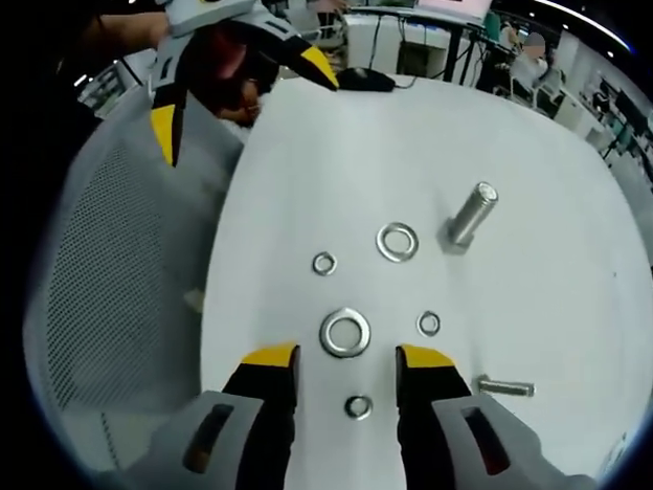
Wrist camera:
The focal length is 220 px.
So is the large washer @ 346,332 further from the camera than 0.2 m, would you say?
No
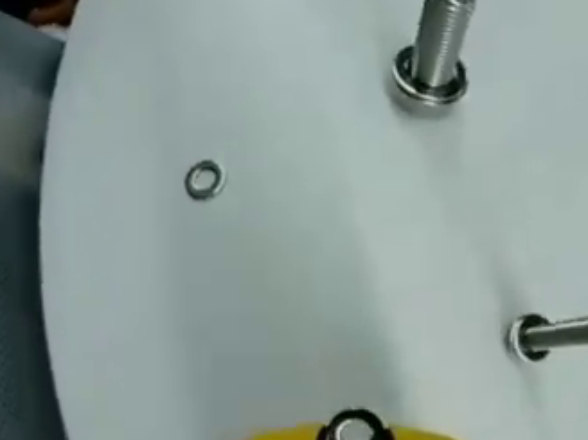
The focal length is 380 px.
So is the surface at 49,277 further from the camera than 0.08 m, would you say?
Yes
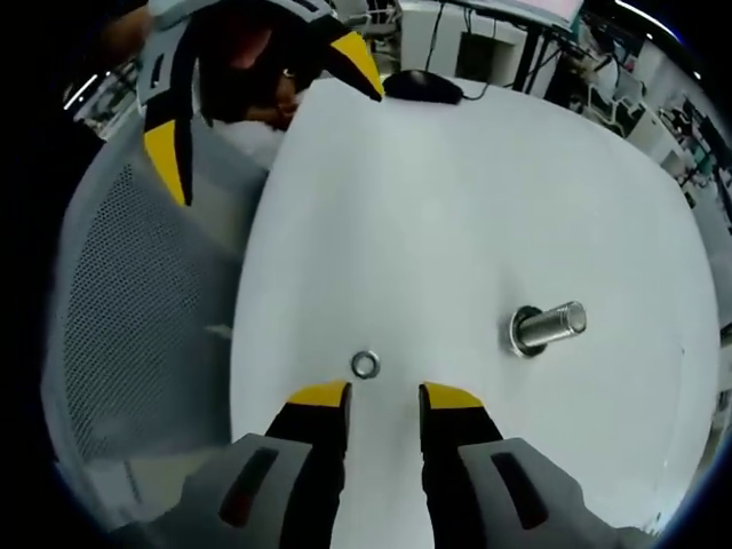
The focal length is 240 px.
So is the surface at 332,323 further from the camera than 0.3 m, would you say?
No
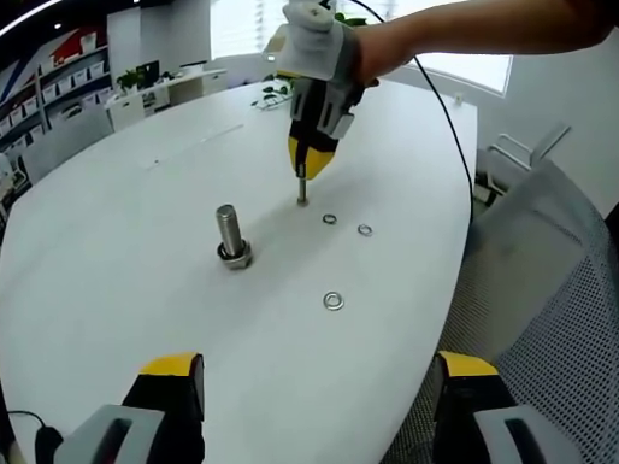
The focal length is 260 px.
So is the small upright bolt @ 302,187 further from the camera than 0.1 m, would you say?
Yes
